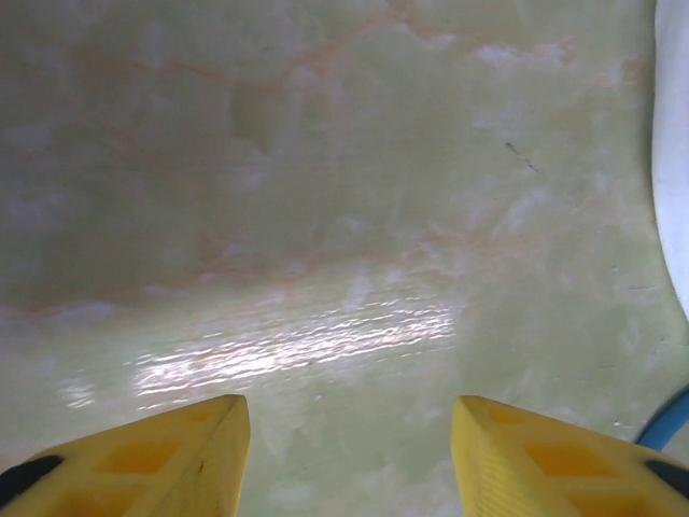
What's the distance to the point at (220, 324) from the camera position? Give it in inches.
5.2 in
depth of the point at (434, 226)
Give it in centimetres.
14.7 cm
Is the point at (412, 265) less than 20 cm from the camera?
yes
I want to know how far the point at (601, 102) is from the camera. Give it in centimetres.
15.7 cm
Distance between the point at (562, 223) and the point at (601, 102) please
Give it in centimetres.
4.7 cm
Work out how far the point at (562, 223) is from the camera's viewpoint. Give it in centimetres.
16.4 cm
